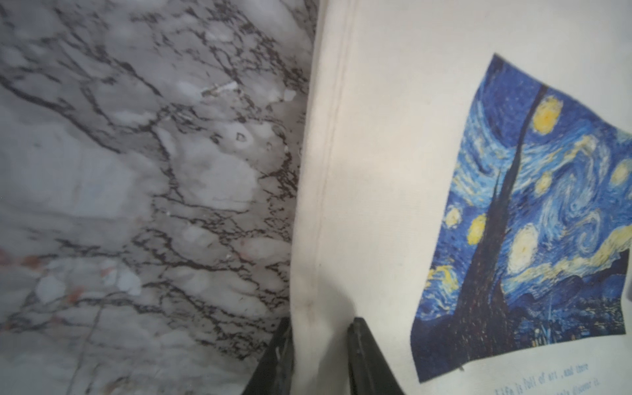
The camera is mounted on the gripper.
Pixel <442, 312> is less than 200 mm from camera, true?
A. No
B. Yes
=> B
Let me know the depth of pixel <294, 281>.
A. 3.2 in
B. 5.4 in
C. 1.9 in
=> A
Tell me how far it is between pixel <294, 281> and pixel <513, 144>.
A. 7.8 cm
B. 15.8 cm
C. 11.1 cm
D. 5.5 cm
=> C
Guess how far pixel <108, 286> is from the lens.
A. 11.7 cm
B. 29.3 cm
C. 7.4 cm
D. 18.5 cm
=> C
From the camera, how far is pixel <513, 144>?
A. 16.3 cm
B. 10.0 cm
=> B
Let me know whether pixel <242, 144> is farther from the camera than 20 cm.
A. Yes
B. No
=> B
